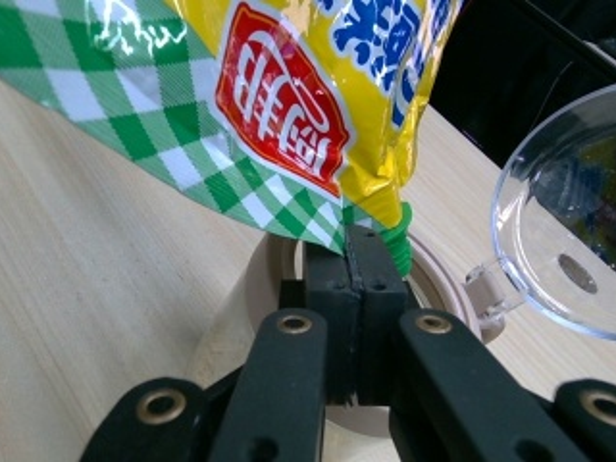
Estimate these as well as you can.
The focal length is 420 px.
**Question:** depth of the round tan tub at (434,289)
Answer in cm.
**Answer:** ~15 centimetres.

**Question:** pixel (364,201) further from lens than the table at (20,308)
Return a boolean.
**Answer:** False

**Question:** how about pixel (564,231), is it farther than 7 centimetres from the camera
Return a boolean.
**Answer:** True

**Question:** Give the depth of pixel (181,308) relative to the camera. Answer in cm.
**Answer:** ~20 centimetres.

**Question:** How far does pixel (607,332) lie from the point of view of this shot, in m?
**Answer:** ~0.13 metres.

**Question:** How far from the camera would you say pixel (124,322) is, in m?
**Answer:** ~0.18 metres.

